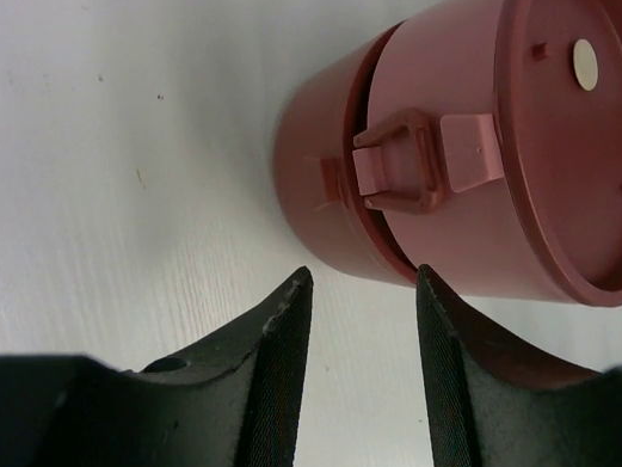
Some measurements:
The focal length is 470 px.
How far ahead of your fingertips is the lid at x=587, y=174, counting only the way the gripper faces?
=> Approx. 2.4 in.
which way to nudge the arm for the lid at x=587, y=174, left or right
=> Right.
